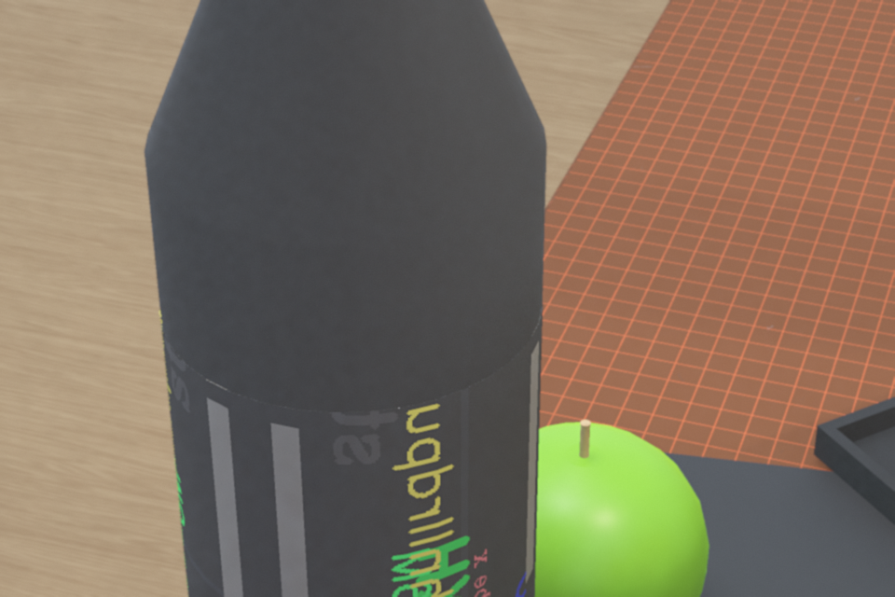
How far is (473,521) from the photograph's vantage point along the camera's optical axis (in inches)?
15.45

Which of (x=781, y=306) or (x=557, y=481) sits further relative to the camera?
(x=781, y=306)

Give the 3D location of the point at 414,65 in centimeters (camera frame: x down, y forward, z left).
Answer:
(-4.0, 34.5, 0.6)

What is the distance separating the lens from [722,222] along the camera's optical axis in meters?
0.713

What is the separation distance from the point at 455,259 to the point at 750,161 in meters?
0.412

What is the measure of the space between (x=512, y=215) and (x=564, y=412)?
0.863 feet

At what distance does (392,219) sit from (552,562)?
6.39 inches

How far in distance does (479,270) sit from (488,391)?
0.093 ft

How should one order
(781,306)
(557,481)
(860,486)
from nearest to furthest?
(557,481), (860,486), (781,306)

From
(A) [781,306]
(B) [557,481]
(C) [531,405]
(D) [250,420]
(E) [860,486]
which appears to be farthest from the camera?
(A) [781,306]

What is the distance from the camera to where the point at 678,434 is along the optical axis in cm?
61.0

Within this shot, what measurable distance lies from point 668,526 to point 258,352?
6.46 inches

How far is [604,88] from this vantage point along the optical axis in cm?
233.2

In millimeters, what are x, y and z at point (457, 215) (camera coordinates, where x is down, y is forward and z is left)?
(-15, 352, -2)

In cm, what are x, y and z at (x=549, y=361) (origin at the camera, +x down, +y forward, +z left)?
(2.0, 64.2, -3.3)

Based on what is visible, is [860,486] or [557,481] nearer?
[557,481]

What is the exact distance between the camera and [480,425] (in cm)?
38.1

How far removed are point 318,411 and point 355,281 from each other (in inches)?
1.17

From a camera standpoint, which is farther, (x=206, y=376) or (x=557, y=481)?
(x=557, y=481)

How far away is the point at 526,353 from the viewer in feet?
1.266

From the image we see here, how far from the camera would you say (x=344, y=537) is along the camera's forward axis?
38.4cm

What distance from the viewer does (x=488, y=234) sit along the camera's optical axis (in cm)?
35.9

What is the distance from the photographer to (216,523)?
396mm
